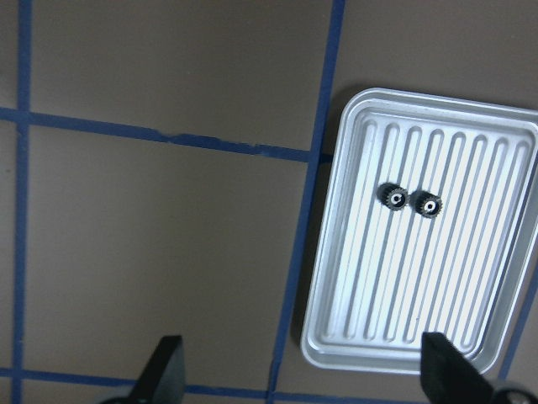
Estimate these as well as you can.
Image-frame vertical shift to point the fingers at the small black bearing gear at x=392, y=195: Up.
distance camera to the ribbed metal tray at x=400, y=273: 363 mm.
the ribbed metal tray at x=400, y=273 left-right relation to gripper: Right.
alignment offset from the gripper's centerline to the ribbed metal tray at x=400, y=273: Right 108 mm, then down 28 mm.
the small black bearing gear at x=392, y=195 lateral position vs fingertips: Right 93 mm.
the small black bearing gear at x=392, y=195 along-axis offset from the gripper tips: 180 mm.
